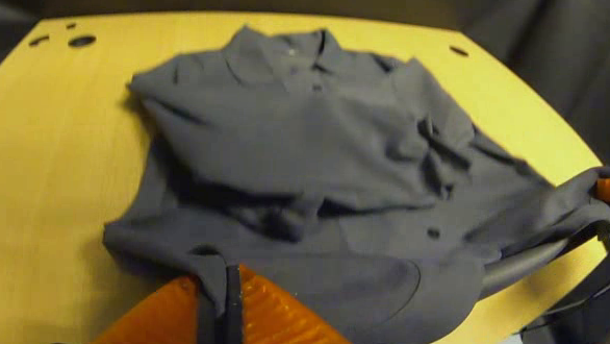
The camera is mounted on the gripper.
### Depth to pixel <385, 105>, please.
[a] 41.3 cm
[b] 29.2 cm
a

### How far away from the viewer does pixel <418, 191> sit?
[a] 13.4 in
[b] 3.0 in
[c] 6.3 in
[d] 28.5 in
a

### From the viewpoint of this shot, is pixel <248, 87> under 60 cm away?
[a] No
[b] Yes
b

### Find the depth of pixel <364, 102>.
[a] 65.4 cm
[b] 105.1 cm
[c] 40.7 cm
c

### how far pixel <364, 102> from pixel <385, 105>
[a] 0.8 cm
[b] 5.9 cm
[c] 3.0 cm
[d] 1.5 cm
c

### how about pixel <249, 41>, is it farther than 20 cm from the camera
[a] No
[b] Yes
b

